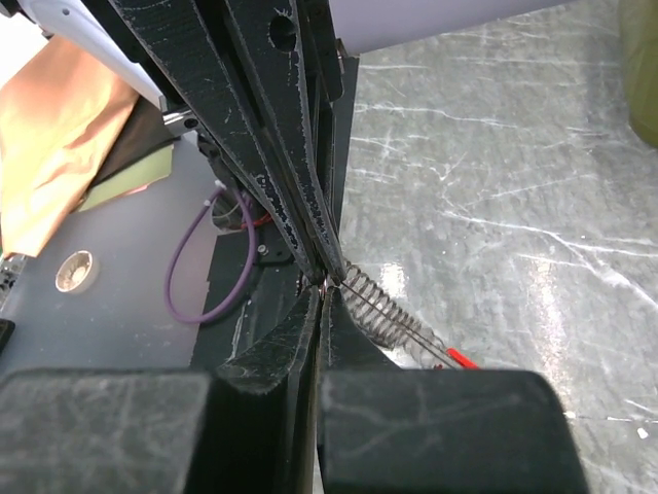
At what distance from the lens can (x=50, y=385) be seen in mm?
33

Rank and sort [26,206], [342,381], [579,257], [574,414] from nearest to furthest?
[342,381] → [574,414] → [579,257] → [26,206]

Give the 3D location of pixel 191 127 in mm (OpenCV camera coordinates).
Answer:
(-63, -51, 175)

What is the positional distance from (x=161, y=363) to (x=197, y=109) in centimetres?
41.4

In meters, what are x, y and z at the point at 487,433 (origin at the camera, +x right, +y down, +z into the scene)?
(0.012, 0.014, 0.031)

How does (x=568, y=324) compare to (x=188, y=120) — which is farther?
(x=568, y=324)

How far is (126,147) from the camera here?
2.290ft

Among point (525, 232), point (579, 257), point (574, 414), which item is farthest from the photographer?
point (525, 232)

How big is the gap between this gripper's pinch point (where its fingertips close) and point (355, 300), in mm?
14

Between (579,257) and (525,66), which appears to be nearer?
(579,257)

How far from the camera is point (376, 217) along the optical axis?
0.46 metres

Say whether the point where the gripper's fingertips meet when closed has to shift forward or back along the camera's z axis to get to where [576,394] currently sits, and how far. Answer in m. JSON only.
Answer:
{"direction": "forward", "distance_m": 0.164}

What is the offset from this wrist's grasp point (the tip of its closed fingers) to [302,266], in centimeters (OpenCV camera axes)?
(-0.6, -1.1, -0.9)

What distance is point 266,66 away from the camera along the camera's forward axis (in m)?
0.12

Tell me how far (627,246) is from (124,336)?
550 millimetres

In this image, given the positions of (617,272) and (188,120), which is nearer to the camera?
(188,120)

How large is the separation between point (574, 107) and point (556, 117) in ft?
0.07

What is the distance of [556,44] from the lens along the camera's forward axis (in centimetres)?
49.3

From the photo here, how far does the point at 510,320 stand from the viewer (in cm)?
35.7

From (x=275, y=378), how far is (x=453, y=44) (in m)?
0.60

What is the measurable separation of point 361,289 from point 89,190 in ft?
2.23

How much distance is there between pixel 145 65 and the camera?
0.14m

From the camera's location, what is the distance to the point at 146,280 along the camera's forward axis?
0.53 metres

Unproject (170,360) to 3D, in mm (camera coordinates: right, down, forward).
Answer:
(-189, 131, 456)

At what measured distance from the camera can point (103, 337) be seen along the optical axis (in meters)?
0.51

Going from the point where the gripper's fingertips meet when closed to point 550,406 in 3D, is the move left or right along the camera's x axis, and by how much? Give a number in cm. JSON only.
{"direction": "right", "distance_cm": 2.3}

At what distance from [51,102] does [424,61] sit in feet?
2.19
